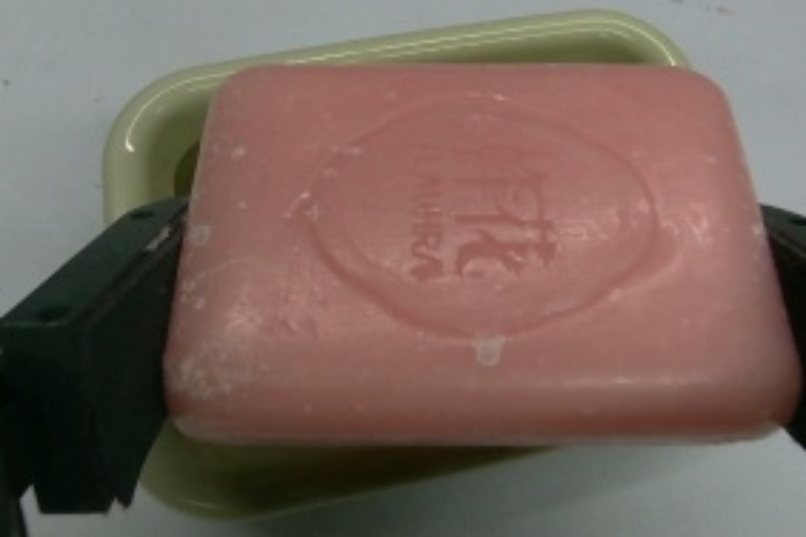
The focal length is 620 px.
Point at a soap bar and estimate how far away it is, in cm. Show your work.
Location: (478, 272)
Opposite edges: (184, 255), (770, 255)
Size in pixels = 770 - 184 = 586 px
True size ~ 7.3 cm
Depth = focal length * true size / size in pixels = 620 * 7.3 / 586 = 7.7 cm
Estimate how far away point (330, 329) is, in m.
0.071
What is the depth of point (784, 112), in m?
0.166
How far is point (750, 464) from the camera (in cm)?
13.2
